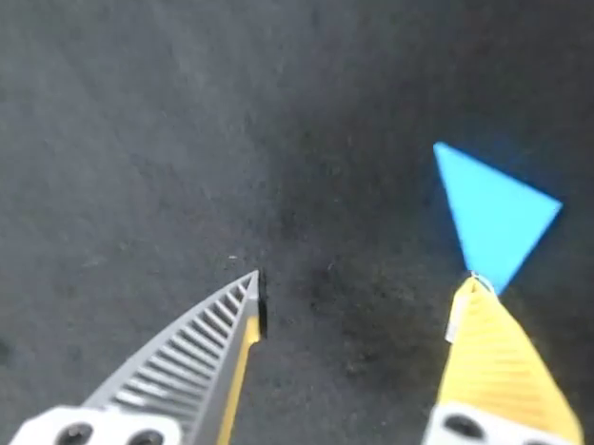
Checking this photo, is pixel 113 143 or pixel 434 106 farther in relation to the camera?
pixel 113 143

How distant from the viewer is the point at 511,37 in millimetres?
108

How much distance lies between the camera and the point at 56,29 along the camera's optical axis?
131 millimetres

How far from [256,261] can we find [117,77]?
7.1 cm

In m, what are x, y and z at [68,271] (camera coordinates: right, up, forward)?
(-0.080, -0.017, 0.151)

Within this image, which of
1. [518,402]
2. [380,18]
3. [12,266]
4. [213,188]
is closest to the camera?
[518,402]

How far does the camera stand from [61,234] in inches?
5.83

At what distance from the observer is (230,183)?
13.1cm

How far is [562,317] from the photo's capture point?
121 mm

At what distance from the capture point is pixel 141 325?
15.0cm

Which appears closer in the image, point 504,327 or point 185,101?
point 504,327

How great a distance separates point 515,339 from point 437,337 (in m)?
0.031

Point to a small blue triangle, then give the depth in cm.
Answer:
(493,208), 11.2 cm

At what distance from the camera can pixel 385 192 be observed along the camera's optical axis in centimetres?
12.3

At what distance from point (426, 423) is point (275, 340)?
0.053 m

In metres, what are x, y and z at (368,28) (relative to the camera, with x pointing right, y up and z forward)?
(0.019, 0.051, 0.113)

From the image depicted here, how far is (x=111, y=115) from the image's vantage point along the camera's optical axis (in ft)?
0.439

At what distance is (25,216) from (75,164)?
0.029 meters
